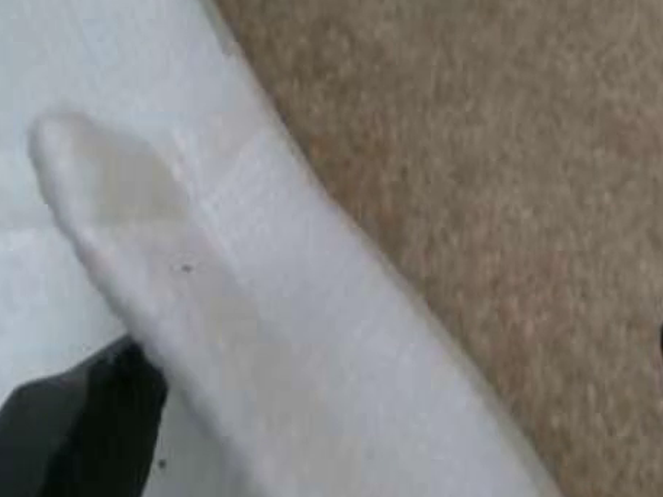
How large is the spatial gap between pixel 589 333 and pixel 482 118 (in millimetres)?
65

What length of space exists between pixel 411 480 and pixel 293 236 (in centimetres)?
5.4

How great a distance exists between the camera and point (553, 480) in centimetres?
17.8

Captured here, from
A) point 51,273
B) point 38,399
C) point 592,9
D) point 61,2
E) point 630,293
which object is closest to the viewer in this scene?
point 38,399

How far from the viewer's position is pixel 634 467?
0.188 metres

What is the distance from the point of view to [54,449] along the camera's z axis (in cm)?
8.7

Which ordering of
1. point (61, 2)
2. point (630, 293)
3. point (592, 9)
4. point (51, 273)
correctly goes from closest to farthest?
point (51, 273)
point (61, 2)
point (630, 293)
point (592, 9)

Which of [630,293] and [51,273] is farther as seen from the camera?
[630,293]

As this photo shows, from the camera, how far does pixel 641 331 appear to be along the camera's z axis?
0.699 ft

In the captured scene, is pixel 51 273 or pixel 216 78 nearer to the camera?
pixel 51 273

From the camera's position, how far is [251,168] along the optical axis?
0.178m

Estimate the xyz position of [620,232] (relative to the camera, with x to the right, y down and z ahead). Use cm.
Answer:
(9.6, -0.4, 23.1)

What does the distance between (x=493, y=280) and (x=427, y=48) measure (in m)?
0.070

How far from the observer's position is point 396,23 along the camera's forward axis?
0.243 metres

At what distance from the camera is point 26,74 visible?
0.172 meters

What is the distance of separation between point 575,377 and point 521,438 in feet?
0.120

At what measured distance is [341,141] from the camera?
211mm

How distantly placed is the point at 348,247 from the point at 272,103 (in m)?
0.051

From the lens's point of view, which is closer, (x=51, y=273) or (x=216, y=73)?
(x=51, y=273)

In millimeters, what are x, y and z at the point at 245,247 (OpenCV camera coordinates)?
(-20, 0, 168)

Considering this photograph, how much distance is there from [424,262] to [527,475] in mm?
58

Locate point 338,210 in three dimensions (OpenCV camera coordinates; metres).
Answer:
(0.002, -0.007, 0.198)

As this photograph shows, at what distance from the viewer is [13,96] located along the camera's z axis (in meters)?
0.169
